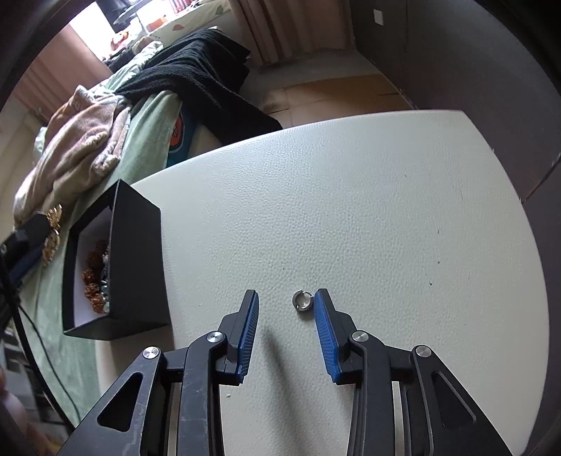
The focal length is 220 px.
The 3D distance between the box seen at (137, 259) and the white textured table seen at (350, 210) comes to 15.4 cm.
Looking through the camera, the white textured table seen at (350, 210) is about 13.6 cm away.
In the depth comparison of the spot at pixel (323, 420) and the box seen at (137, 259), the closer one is the spot at pixel (323, 420).
